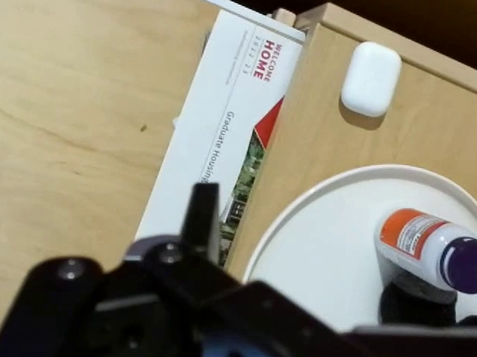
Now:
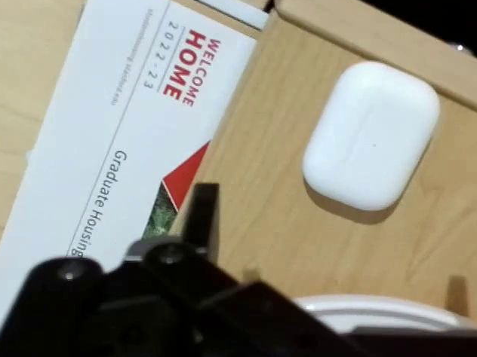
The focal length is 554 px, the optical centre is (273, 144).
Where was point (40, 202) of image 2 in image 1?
[182, 150]
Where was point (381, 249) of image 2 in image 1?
[381, 142]
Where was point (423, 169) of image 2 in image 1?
[395, 96]
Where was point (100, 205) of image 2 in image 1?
[218, 146]
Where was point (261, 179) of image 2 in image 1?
[320, 109]
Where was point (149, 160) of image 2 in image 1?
[246, 115]
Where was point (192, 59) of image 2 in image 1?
[267, 55]
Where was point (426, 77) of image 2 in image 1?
[391, 50]
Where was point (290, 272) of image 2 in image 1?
[338, 160]
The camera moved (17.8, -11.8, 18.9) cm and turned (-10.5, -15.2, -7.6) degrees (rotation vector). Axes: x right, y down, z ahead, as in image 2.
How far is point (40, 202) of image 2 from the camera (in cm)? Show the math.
In image 1: (182, 150)
Lens distortion: small
With the camera's turn undone = (182, 150) rotated by (10.5, 15.2, 7.6) degrees = (337, 45)
Shift in x = 337 - 40 = 297 px
Pixels from centre = 337 - 273 = 64 px
Depth = (focal length × move right - pixels from centre × move ahead) / shift = (554 × 17.8 - 64 × 18.9) / 297 = (9861.2 - 1209.6) / 297 = 8651.6 / 297 = 29.1 cm
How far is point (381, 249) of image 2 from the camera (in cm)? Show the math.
In image 1: (381, 142)
Lens distortion: small
With the camera's turn undone = (381, 142) rotated by (10.5, 15.2, 7.6) degrees = (556, 60)
Shift in y = 60 - 249 = -189 px
Pixels from centre = 60 - 144 = -84 px
Depth = (focal length × move down - pixels from centre × move ahead) / shift = (554 × (-11.8) - (-84) × 18.9) / (-189) = (-6537.2 - (-1587.6)) / (-189) = -4949.6 / (-189) = 26.2 cm
